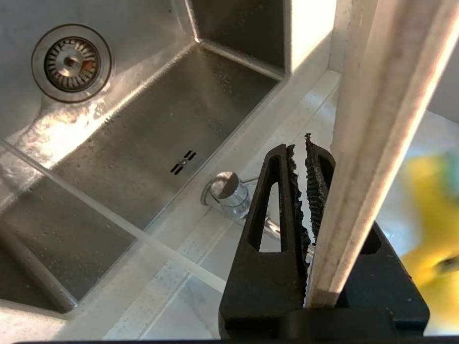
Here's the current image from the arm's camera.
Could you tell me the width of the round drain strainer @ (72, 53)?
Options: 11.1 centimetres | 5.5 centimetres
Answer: 11.1 centimetres
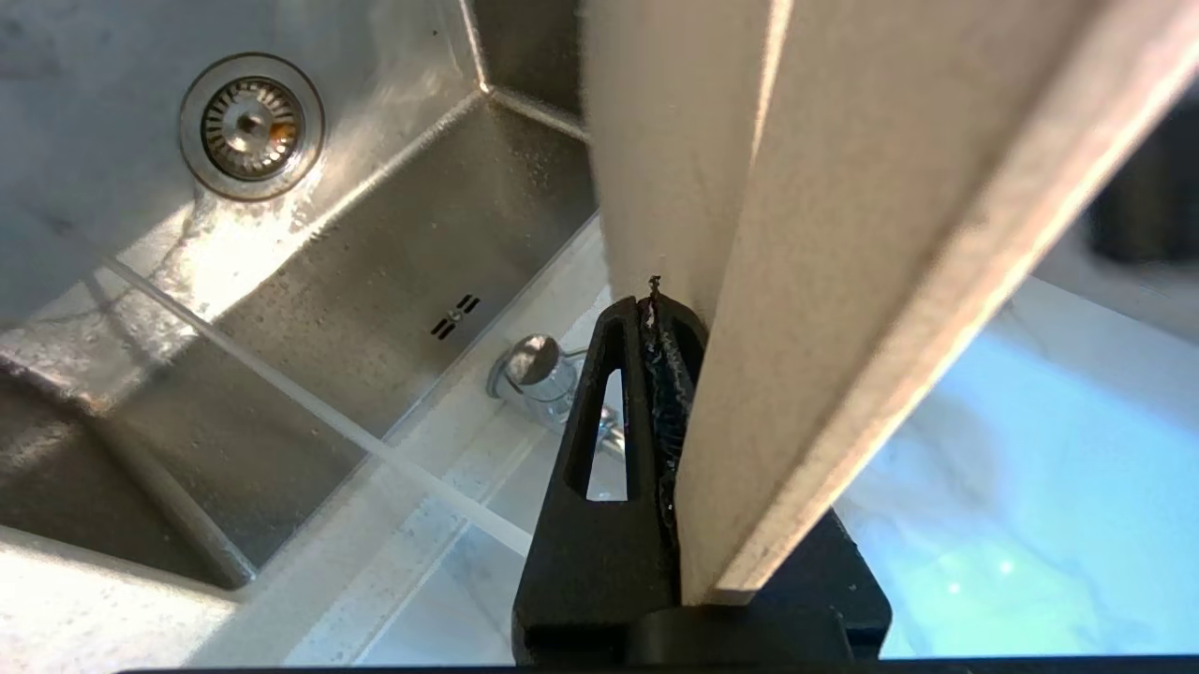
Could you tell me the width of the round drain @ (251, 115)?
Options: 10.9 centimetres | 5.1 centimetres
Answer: 10.9 centimetres
